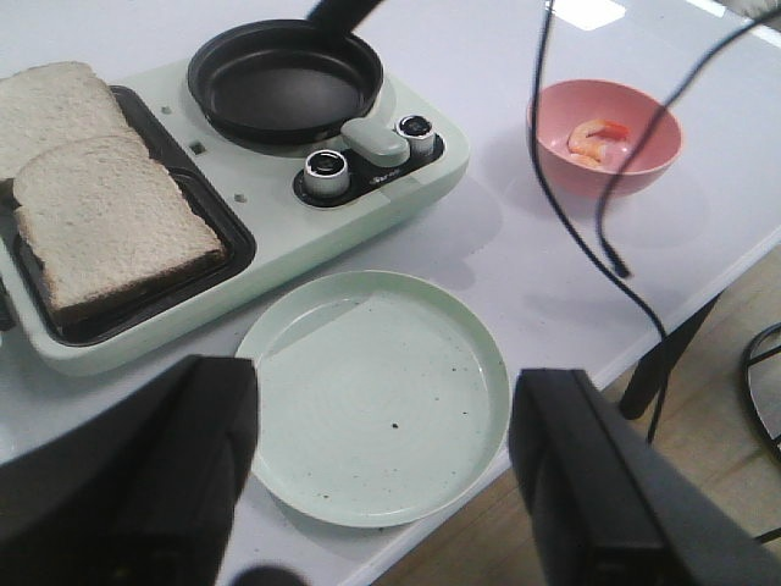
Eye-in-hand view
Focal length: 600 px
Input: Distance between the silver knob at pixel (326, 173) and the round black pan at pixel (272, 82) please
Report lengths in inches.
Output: About 6.2 inches.
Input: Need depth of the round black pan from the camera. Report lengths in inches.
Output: About 21.4 inches.
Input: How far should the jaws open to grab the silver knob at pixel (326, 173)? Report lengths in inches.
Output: About 1.3 inches.
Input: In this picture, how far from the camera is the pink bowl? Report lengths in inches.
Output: About 22.4 inches.
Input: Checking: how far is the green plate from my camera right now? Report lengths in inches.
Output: About 16.3 inches.
